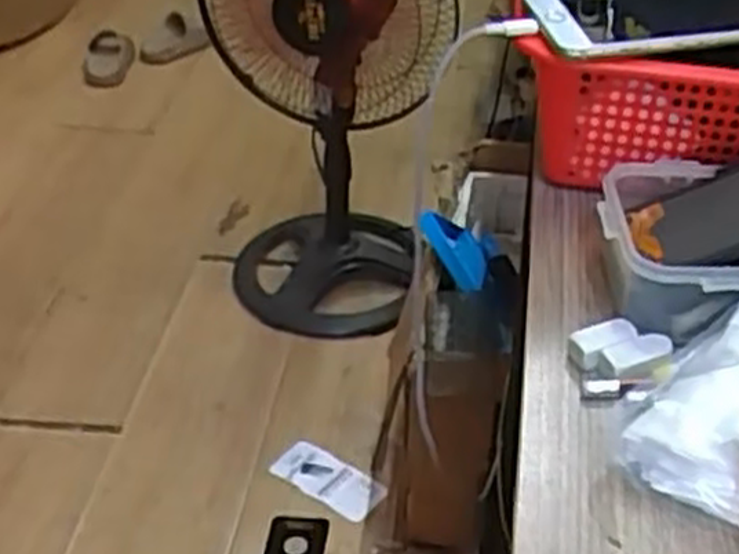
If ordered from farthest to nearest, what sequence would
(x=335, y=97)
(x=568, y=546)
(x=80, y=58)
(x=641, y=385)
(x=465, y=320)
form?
(x=80, y=58) > (x=335, y=97) > (x=465, y=320) > (x=641, y=385) > (x=568, y=546)

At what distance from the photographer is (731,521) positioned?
0.389 meters

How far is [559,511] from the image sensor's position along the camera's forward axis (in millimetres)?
405

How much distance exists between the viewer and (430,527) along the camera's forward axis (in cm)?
125.0

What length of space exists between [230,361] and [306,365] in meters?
0.112

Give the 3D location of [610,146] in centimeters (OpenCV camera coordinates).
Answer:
(13.1, -7.1, 55.4)

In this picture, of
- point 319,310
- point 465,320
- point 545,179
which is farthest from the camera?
point 319,310

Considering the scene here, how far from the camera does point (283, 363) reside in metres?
1.578

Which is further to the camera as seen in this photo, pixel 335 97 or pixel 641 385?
pixel 335 97

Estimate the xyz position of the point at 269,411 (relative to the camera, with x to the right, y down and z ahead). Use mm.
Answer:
(-134, 186, 1493)

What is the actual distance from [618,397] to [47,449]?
1.160 metres

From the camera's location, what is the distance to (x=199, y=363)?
1572 mm

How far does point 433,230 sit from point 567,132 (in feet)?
2.050

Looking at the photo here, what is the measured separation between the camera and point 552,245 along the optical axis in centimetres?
54.1

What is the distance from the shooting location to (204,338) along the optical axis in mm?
1616

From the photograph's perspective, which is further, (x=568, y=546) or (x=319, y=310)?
(x=319, y=310)

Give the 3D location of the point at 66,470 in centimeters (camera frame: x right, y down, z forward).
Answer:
(-38.5, 25.1, 144.2)

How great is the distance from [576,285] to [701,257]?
76 mm

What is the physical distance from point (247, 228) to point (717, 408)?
59.99 inches

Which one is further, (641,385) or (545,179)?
(545,179)

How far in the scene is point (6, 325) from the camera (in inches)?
62.73

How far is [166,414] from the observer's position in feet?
4.939

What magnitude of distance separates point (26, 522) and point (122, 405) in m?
0.198
